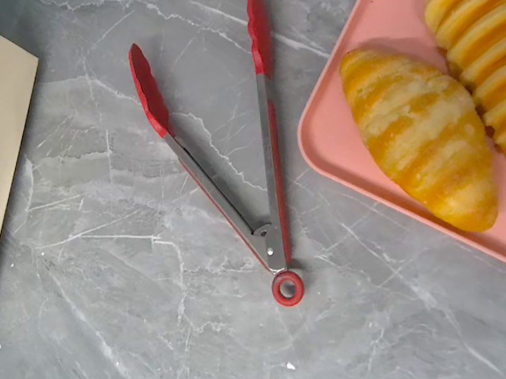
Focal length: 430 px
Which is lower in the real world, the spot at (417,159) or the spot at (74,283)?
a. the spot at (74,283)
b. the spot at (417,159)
a. the spot at (74,283)

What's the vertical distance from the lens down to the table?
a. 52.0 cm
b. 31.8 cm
b. 31.8 cm

